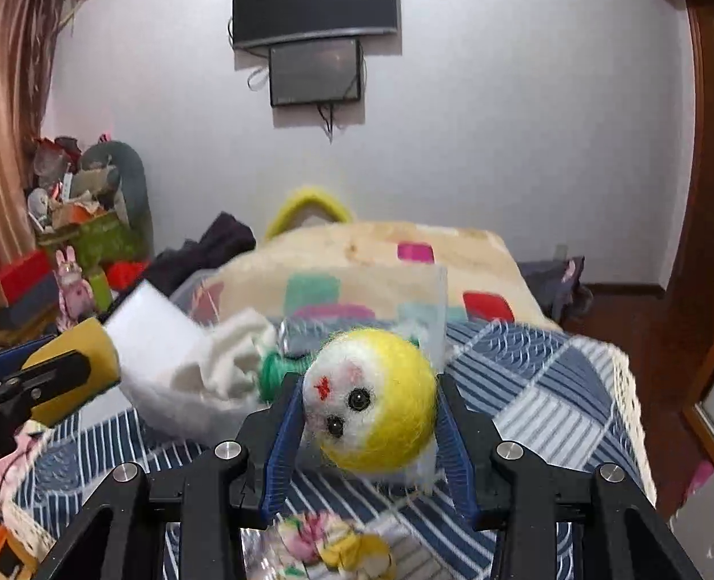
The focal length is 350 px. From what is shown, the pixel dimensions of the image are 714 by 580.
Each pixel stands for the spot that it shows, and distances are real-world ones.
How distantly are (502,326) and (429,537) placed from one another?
0.215 metres

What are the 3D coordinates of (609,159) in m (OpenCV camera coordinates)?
(1.286, -0.685, 1.386)

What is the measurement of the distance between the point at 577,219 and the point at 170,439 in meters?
1.905

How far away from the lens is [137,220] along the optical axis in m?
1.547

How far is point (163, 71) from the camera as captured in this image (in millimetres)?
1329

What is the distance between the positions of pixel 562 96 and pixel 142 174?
6.877ft

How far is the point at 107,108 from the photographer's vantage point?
4.595 ft

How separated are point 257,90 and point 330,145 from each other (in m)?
0.441

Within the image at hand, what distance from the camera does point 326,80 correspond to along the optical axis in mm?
1300

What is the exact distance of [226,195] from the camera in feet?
5.328

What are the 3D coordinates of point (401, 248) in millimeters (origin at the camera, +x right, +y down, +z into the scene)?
(105, -100, 839)

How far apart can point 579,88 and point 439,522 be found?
1.855 metres

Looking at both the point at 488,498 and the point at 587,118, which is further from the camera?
the point at 587,118

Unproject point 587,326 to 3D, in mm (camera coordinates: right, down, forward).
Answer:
(1149, 173, 1488)

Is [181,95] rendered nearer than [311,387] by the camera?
No

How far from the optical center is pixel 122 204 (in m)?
1.446

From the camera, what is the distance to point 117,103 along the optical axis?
139.1 cm

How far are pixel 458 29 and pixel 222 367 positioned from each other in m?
1.644

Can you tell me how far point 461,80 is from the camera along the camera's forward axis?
1.319m

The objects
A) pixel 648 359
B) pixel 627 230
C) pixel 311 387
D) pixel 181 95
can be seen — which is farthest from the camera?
pixel 627 230

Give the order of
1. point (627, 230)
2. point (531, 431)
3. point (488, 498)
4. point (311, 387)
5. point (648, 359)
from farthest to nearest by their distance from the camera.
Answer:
point (627, 230)
point (648, 359)
point (531, 431)
point (311, 387)
point (488, 498)

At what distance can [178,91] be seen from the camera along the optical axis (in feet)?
4.535

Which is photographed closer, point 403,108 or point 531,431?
point 531,431
